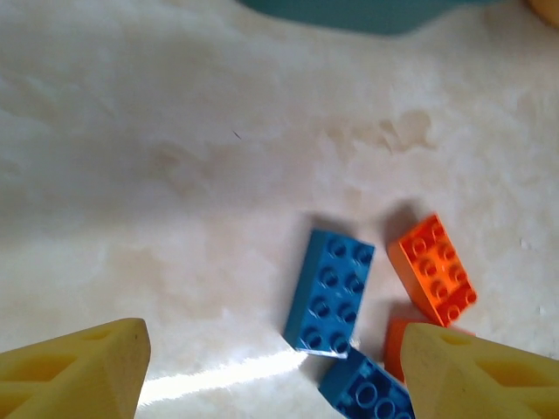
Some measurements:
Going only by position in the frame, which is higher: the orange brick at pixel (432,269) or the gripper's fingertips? the orange brick at pixel (432,269)
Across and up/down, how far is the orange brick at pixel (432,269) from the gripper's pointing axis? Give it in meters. 0.091 m to the right, 0.045 m down
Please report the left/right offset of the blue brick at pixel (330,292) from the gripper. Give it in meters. 0.028 m to the right
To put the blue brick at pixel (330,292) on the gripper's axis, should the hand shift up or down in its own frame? down
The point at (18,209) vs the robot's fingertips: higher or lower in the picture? higher
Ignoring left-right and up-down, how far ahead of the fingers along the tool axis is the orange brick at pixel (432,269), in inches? 3.8 in
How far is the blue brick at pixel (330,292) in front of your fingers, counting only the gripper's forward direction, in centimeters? 7.4 cm
